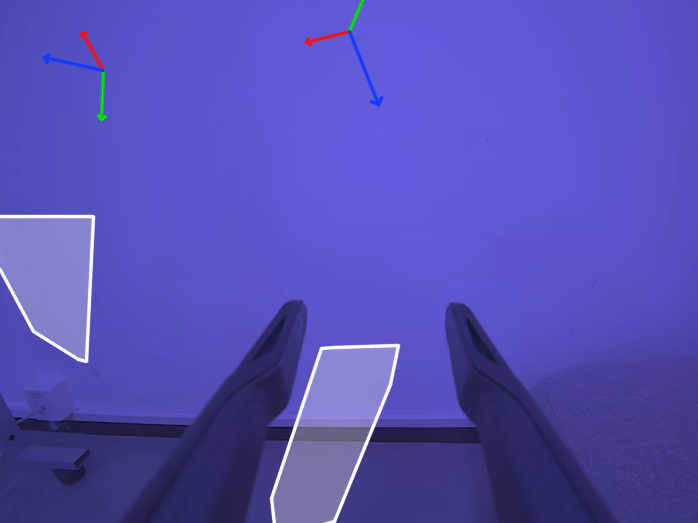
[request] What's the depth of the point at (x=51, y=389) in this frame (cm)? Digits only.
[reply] 84.1
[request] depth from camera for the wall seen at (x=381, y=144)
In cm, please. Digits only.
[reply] 57.4
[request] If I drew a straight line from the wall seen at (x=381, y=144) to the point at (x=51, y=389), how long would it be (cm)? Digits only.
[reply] 92.6
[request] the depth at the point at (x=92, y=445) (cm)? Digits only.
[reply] 86.1
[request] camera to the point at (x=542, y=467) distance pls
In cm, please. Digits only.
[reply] 5.6
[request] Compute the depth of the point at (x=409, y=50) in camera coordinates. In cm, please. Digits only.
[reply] 52.7
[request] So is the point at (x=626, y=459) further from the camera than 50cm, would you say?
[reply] No
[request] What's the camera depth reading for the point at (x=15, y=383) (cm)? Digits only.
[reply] 91.4
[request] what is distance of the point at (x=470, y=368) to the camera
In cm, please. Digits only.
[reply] 8.2
